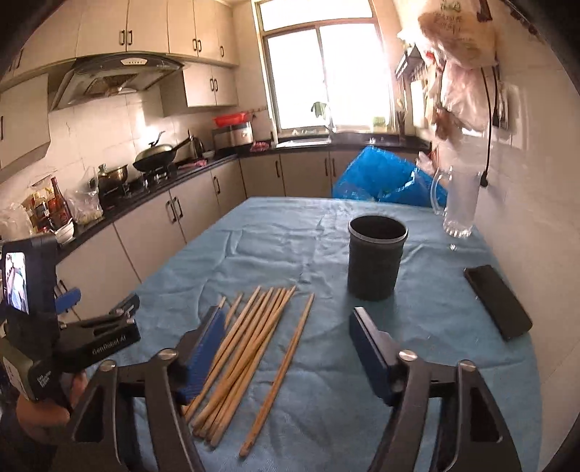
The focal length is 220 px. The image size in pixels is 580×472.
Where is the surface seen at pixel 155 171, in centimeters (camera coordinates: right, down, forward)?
(-84.7, -51.8, 120.1)

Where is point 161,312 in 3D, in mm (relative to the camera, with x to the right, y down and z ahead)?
(-206, 101, 318)

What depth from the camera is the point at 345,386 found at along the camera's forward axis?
199 millimetres

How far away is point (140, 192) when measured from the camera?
3.316ft

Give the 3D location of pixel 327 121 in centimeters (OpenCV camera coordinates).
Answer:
(35.3, -109.2, 162.3)

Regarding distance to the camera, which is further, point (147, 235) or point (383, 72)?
point (383, 72)

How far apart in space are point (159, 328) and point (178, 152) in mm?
1838

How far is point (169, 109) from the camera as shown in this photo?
4.493 ft

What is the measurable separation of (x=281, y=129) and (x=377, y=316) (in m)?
2.206

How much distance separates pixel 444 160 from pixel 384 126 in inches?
38.49

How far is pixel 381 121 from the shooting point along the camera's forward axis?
1614 mm

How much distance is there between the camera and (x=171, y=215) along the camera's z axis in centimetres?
112.9

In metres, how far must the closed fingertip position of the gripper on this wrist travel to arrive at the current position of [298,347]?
0.146

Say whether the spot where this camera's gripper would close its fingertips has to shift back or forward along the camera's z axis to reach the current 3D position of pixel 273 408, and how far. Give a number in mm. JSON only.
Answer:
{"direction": "forward", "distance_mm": 57}

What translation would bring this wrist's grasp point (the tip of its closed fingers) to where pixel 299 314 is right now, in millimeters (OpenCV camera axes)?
(18, 50, 167)

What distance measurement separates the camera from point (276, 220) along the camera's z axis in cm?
56.1

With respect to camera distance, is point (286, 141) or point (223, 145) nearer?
point (223, 145)

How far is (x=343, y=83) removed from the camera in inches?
61.46

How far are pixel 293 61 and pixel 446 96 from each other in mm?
1810

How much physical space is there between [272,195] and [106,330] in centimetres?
169.8

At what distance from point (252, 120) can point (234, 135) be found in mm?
600

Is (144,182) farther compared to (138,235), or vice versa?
(144,182)

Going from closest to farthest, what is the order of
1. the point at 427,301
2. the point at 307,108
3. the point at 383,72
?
the point at 427,301 → the point at 383,72 → the point at 307,108

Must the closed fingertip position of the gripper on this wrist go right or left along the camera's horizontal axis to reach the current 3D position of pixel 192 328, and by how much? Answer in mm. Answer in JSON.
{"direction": "left", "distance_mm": 136}

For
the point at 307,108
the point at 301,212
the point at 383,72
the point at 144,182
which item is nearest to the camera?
the point at 301,212

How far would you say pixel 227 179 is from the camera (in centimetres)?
156.7

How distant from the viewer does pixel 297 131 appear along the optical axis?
1.970 metres
